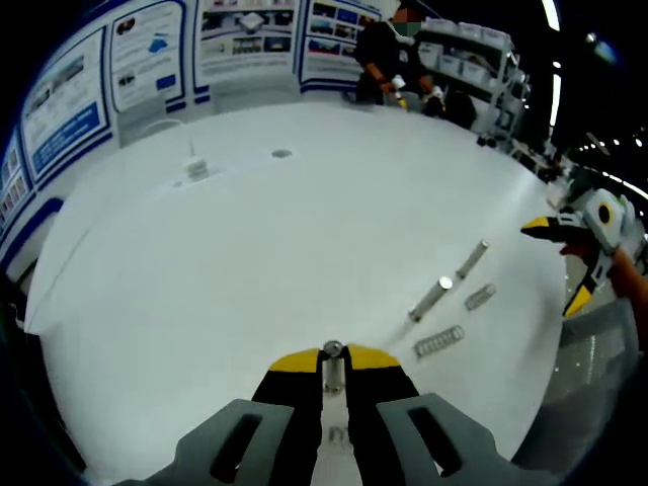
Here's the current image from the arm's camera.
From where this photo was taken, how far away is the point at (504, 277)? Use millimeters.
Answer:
232
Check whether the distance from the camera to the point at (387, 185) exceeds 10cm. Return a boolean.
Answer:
True
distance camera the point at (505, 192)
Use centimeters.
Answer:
45.6
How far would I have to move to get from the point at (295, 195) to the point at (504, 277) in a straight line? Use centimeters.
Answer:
33.3
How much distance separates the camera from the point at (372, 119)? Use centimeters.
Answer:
71.6
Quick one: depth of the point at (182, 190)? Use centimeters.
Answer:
29.1
